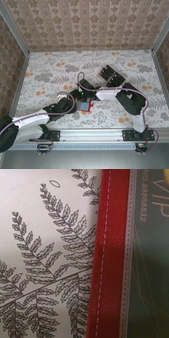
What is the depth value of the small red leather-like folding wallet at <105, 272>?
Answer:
10.3 cm
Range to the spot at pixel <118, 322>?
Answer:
10.2 cm
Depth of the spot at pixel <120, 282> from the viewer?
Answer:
10.3 cm
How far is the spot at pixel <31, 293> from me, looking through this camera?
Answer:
10.3 cm
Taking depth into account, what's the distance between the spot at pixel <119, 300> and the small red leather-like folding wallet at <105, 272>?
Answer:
1.3 cm
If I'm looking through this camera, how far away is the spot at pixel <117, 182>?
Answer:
10.8 cm
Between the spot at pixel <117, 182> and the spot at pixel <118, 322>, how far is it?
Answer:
6.1 cm
